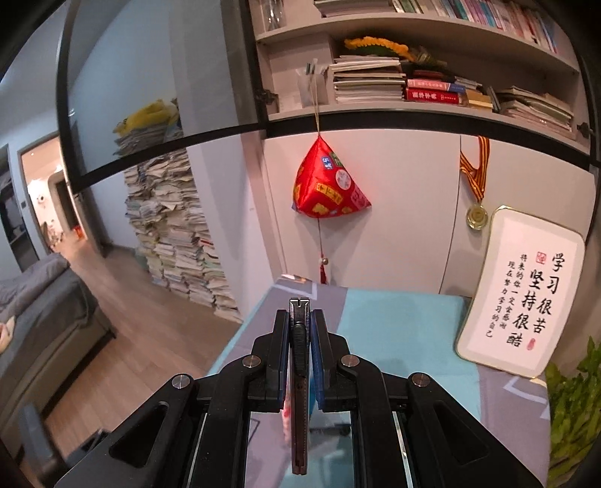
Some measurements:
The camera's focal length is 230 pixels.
Which one is deeper in the image, the surface at x=293, y=71 or the medal at x=477, y=216? -> the surface at x=293, y=71
What distance is the red hanging ornament at x=326, y=187 from the camera at? No need to be exact. -> around 18 in
Tell me the distance from the camera to the dark utility knife at x=299, y=375. No need to be exact. -> around 4 in
